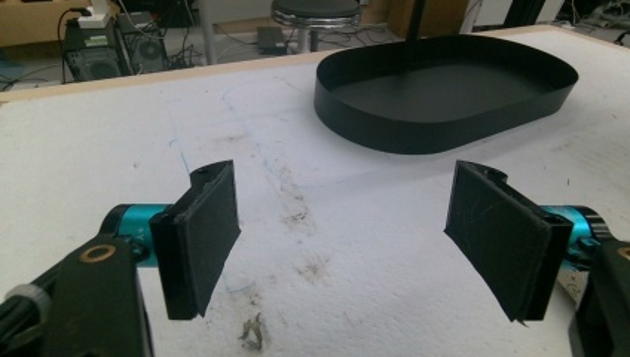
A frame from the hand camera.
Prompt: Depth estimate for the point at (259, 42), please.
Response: 2.106 m

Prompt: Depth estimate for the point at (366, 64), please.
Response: 0.359 m

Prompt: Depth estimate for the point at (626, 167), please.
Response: 0.263 m

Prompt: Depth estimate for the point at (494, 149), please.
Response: 0.271 m

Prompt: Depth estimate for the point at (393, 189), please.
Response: 0.227 m

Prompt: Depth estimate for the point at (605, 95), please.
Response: 0.367 m

